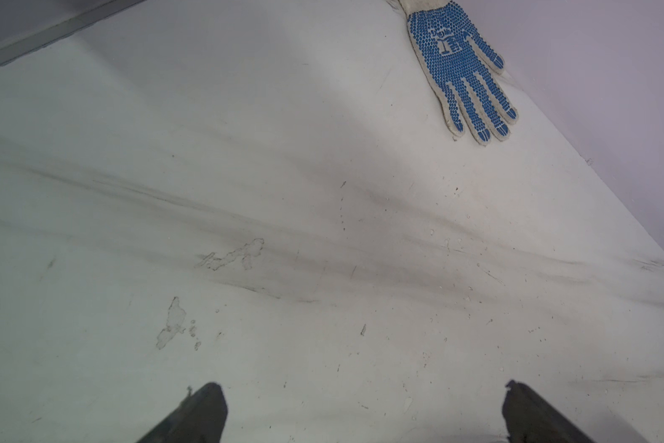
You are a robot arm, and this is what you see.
depth of the blue-dotted white knit glove -> The blue-dotted white knit glove sits about 35.6 cm away.
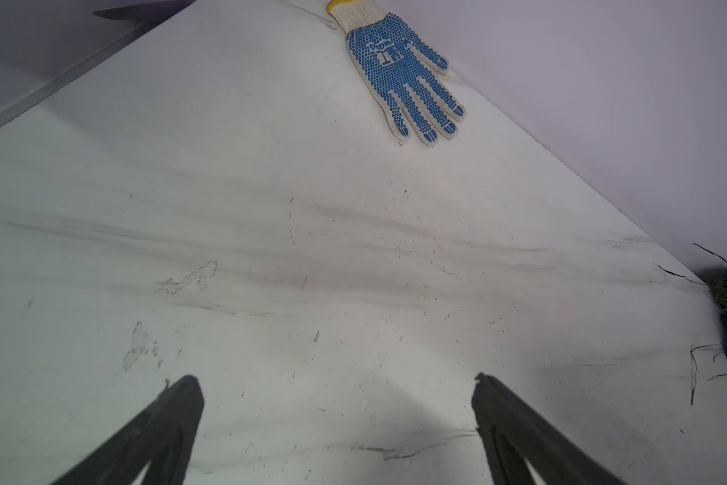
depth of the blue-dotted white knit glove -> The blue-dotted white knit glove sits about 36.5 cm away.
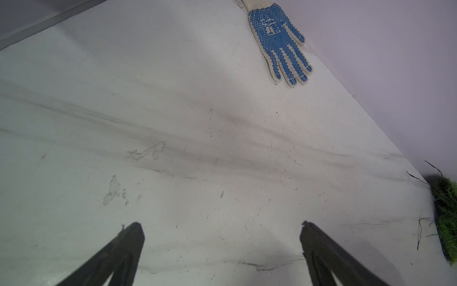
depth of the blue-dotted white knit glove -> The blue-dotted white knit glove sits about 34.8 cm away.
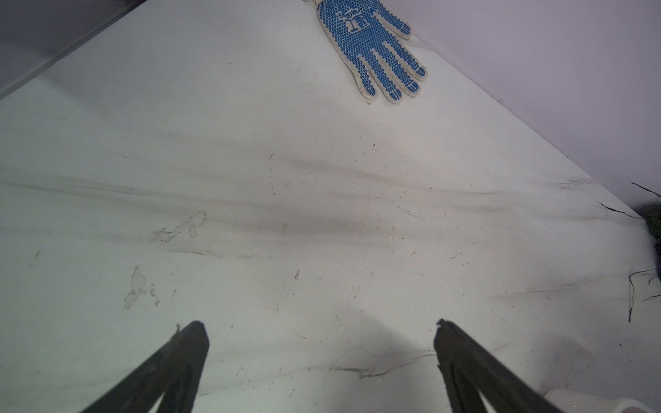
depth of the blue glove -> The blue glove sits about 33.8 cm away.
